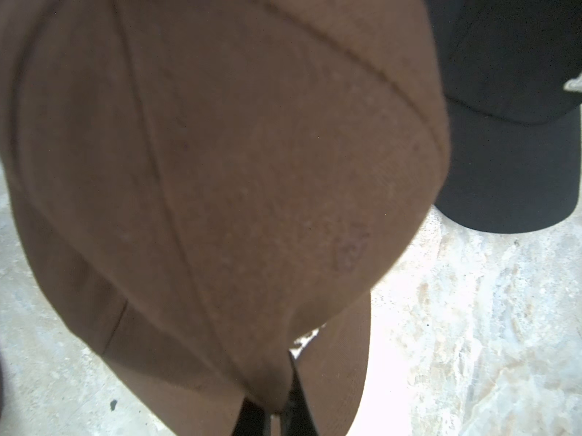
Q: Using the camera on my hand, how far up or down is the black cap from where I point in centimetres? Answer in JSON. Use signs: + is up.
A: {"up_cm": 11.1}
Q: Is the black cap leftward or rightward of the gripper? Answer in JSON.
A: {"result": "right"}
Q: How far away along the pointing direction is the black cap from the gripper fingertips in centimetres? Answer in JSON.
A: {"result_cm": 13.1}
